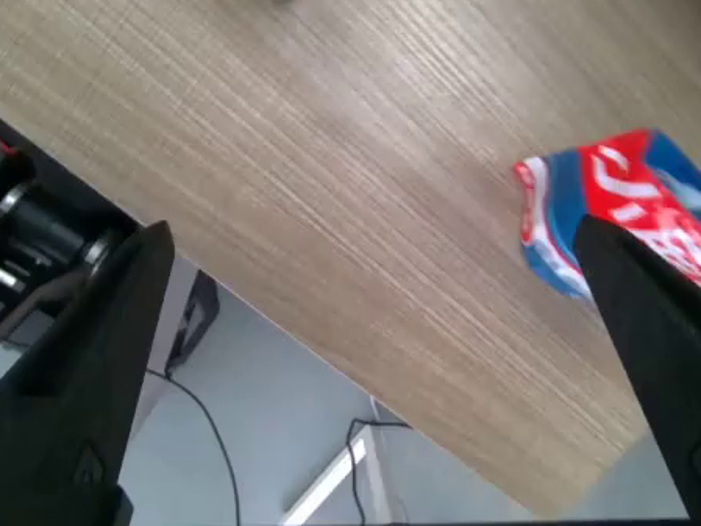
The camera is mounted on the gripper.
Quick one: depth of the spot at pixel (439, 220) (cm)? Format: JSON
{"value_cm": 30.5}
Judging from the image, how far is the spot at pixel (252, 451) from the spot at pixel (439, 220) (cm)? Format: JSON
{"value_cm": 101.7}
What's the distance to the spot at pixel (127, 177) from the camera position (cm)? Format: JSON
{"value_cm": 27.6}
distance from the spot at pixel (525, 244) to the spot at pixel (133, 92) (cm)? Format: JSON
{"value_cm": 23.7}
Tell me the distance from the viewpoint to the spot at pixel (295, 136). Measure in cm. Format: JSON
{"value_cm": 28.3}
